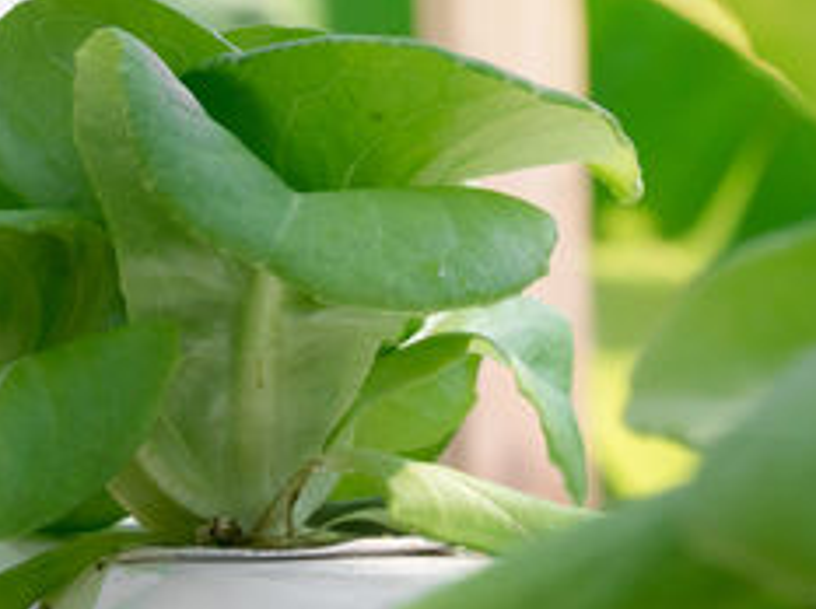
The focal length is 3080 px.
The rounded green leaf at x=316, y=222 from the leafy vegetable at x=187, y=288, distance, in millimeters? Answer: Somewhere around 70 millimeters.
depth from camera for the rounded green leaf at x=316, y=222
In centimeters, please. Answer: The depth is 67.5 centimeters.
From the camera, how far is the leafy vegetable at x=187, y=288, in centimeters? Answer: It's about 73.9 centimeters away.
